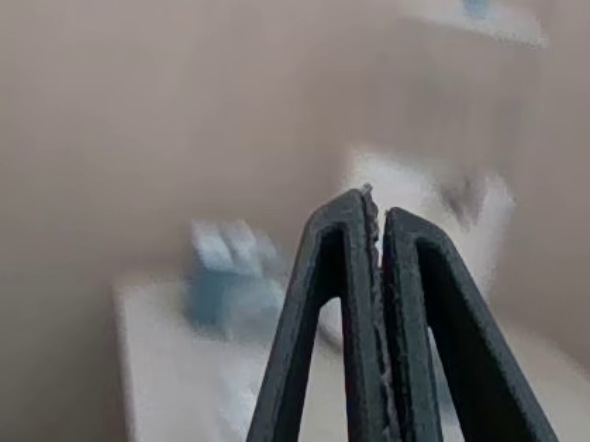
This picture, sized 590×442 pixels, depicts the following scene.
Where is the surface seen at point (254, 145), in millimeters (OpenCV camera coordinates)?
(-59, -110, 1356)

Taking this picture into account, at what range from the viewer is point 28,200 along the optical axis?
4.261 feet

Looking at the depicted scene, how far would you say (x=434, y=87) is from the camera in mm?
1391

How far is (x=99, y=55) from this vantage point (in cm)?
125.8

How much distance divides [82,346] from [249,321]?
36.8 centimetres

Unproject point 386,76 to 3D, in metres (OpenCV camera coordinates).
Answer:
(0.135, -0.213, 1.370)

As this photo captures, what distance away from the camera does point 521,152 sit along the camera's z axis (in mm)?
1460

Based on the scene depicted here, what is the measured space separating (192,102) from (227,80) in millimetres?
58

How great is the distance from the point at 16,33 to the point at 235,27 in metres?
0.30

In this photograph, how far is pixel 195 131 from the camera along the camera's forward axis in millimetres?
1327

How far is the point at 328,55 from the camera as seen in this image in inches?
52.66

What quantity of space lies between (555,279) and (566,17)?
0.43m

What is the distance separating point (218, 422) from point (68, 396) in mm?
602

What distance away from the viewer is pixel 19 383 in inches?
54.53

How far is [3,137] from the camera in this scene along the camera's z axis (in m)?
1.26

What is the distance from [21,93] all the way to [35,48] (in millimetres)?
64

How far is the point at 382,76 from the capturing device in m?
1.37

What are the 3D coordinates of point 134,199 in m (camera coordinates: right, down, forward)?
(-0.233, -0.031, 1.337)
